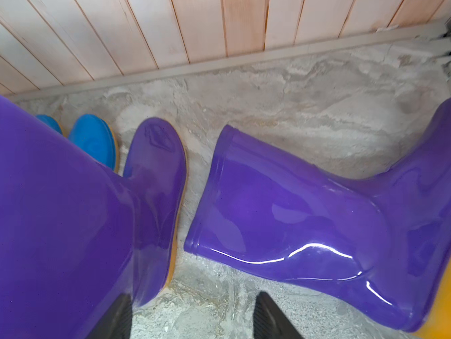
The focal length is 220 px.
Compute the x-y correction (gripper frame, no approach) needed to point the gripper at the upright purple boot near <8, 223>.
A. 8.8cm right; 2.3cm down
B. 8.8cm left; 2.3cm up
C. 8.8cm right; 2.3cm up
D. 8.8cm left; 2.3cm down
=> B.
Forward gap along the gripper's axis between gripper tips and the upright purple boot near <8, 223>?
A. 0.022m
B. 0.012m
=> A.
